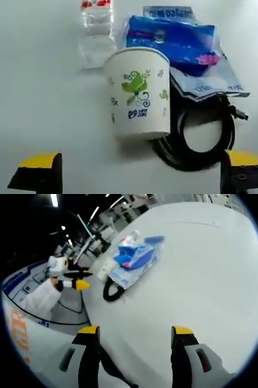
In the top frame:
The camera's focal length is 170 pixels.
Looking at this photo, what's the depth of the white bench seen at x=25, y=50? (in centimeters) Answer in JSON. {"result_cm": 22.3}
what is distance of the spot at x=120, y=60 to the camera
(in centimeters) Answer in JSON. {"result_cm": 16.1}
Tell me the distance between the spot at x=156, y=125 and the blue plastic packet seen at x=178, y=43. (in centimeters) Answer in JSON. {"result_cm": 13.2}
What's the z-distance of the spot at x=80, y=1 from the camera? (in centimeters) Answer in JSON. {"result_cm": 29.8}
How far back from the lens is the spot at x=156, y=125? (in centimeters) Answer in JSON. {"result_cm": 14.1}
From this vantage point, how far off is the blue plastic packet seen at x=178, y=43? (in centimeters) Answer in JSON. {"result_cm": 21.9}
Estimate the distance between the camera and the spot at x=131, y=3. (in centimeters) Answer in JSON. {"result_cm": 31.1}
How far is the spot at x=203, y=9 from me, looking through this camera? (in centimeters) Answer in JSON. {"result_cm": 34.8}
